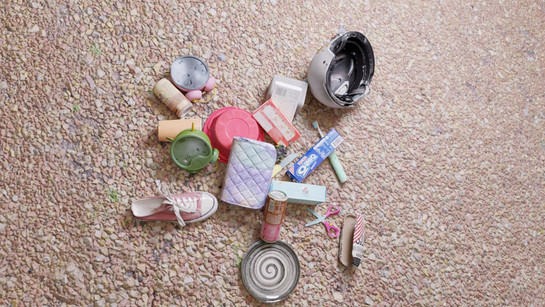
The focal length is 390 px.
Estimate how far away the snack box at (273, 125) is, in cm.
120.9
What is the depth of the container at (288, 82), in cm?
126.1
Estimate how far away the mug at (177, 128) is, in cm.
114.9
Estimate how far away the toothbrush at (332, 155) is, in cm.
128.2
